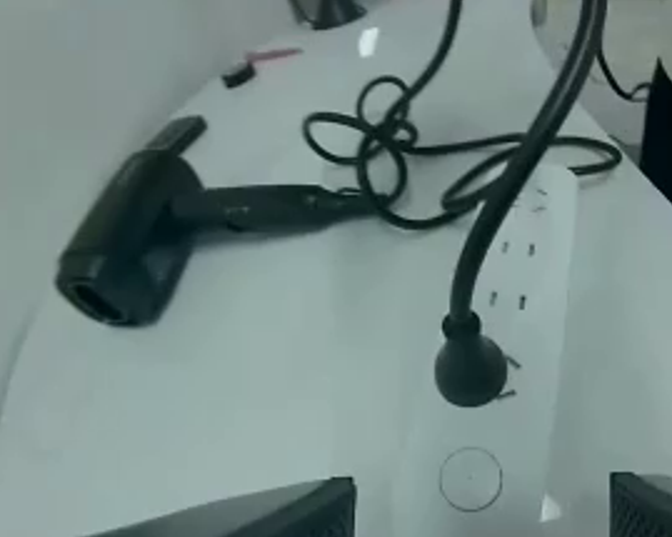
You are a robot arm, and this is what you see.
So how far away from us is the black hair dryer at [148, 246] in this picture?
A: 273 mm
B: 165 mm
A
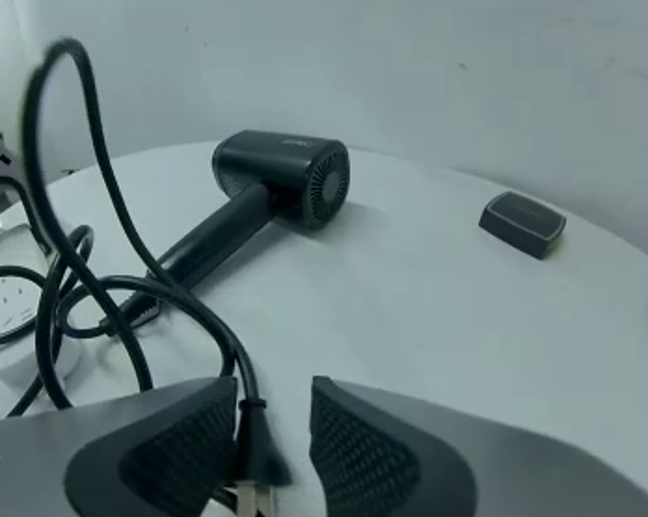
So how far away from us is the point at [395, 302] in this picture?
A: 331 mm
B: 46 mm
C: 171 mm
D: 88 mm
C
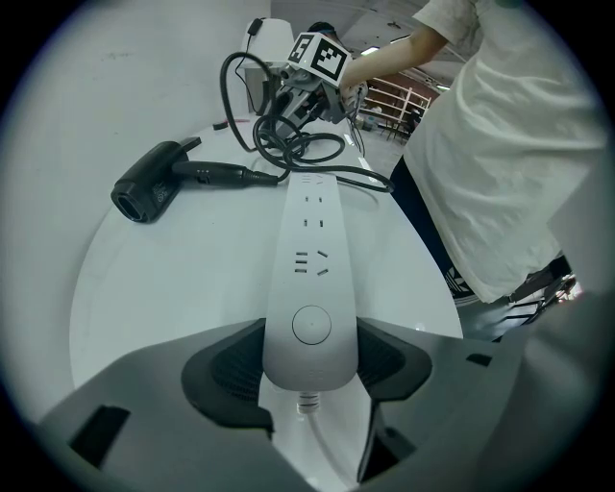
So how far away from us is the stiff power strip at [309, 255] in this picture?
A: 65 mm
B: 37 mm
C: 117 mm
C
